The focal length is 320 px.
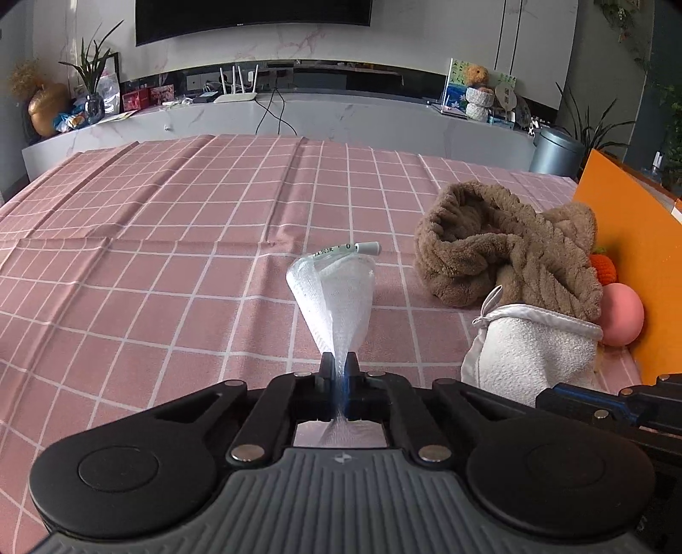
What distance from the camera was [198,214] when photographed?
291 millimetres

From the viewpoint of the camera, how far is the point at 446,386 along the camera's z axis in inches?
3.65

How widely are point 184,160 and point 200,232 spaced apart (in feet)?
0.700

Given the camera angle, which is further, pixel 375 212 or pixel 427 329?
pixel 375 212

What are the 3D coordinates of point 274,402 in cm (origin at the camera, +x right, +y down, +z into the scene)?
(-1.9, 3.3, 8.4)

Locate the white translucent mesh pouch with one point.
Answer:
[337,298]

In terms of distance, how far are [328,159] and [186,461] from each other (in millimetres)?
419

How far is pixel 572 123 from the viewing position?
1385 mm

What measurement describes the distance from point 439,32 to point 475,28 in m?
0.208

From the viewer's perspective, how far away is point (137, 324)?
0.185m

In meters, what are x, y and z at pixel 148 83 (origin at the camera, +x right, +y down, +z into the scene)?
(-1.115, -1.155, 1.288)

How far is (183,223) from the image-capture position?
27.9 cm

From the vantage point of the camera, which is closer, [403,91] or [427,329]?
[427,329]

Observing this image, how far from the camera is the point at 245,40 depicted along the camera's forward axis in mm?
1192

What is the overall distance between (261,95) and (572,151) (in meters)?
1.491

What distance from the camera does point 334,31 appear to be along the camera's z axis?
1.185 m

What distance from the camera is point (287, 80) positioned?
1.349 meters

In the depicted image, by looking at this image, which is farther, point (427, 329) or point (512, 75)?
point (512, 75)
